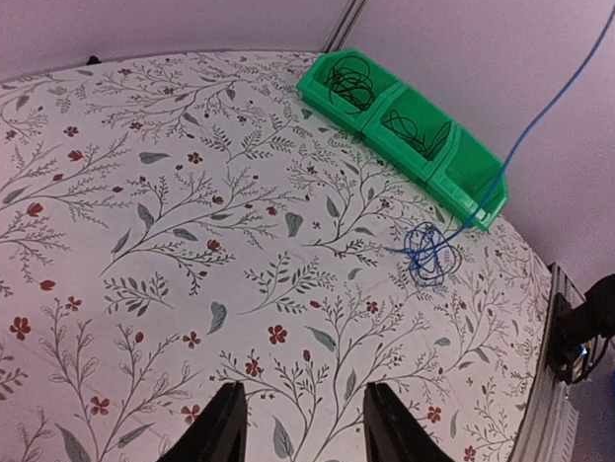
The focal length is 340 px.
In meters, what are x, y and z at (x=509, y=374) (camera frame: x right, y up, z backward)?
(0.251, -0.179, -0.341)

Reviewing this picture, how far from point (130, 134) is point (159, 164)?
55 millimetres

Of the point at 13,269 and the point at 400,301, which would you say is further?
the point at 400,301

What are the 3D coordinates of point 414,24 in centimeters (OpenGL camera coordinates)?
(23.6, 45.3, -61.9)

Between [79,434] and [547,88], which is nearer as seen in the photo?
[79,434]

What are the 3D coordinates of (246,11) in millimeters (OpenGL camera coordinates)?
(-111, 400, -517)

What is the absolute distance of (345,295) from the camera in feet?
1.024

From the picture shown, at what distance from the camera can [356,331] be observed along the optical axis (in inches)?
11.52

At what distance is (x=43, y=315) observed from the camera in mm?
182

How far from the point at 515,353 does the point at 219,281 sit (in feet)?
1.254

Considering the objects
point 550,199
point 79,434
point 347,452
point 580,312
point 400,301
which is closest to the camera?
point 79,434

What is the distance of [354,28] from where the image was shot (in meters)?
0.711

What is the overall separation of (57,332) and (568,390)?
622mm

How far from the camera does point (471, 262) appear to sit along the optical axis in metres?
0.442

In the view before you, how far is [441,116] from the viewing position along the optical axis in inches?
21.80

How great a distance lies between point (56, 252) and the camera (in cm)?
21.2

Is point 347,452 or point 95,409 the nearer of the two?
point 95,409

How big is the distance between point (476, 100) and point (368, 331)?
55.7 cm

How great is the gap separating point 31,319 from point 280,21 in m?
0.658

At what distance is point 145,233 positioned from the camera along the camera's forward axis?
0.260m

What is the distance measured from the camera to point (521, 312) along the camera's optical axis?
16.86 inches

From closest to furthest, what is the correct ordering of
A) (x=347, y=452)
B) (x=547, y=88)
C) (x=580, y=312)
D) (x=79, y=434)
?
(x=79, y=434) → (x=347, y=452) → (x=580, y=312) → (x=547, y=88)

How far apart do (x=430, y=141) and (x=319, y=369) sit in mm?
483
